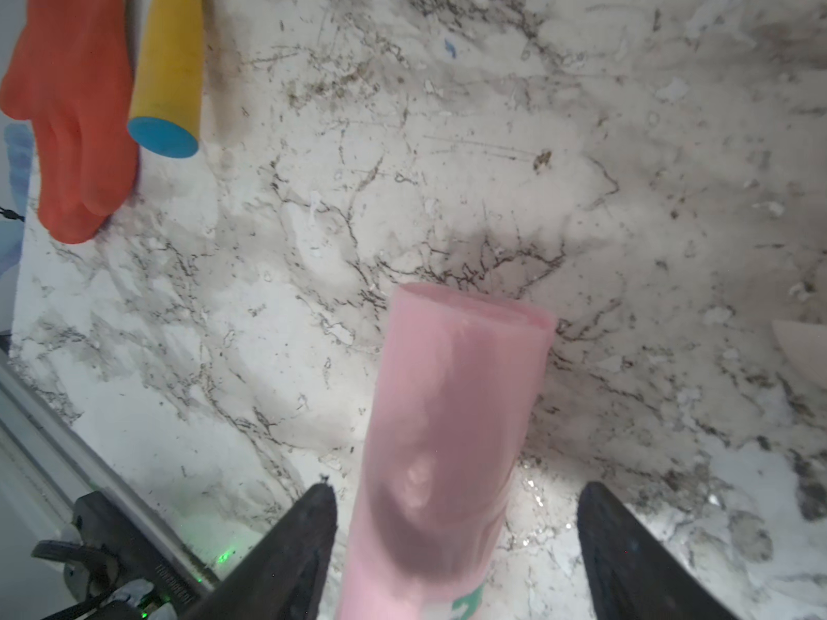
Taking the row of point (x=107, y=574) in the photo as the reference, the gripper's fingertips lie above it.
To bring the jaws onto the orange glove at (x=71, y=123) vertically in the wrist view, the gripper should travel 8.7 centimetres up.
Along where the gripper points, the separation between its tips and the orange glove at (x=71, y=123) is 16.3 centimetres.
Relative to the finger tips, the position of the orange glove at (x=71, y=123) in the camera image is higher.
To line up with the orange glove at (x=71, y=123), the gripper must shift left.
